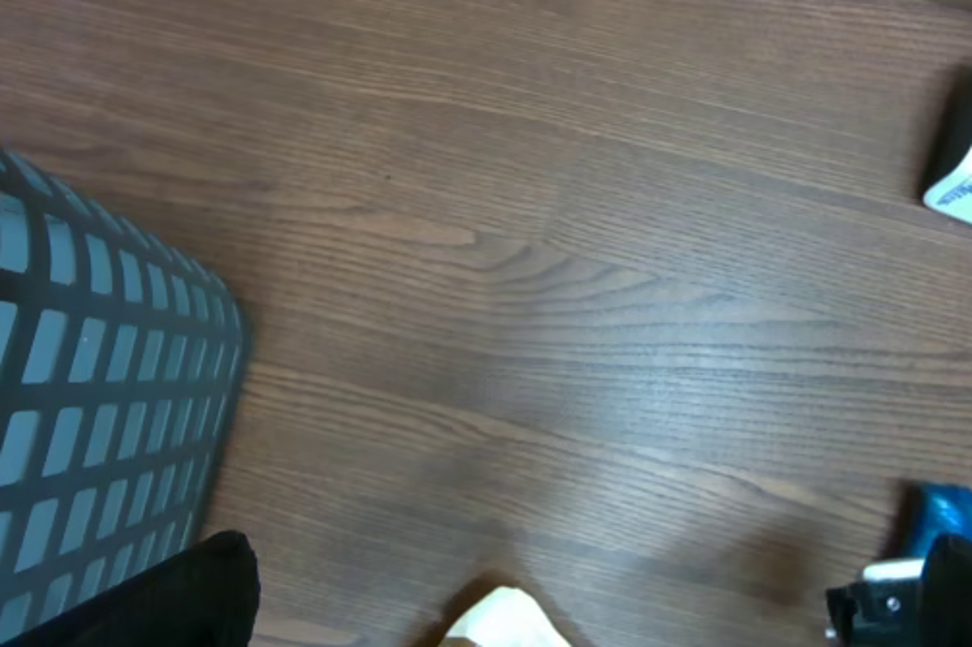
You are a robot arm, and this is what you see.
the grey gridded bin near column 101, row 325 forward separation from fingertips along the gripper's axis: 15.0 centimeters
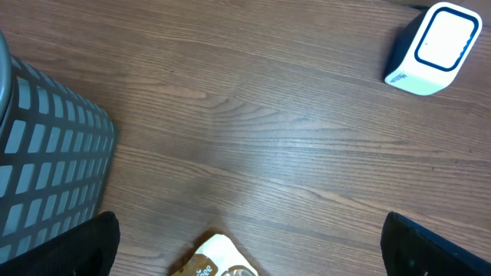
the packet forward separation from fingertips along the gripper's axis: 20.1 centimeters
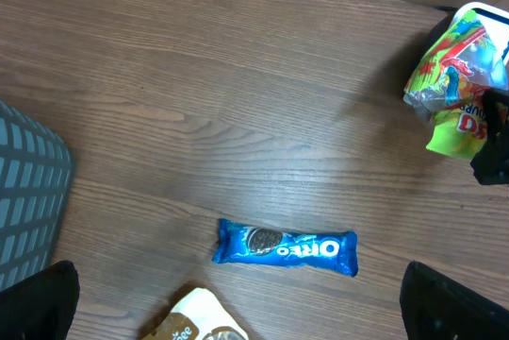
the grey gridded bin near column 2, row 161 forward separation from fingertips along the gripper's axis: 14.6 centimeters
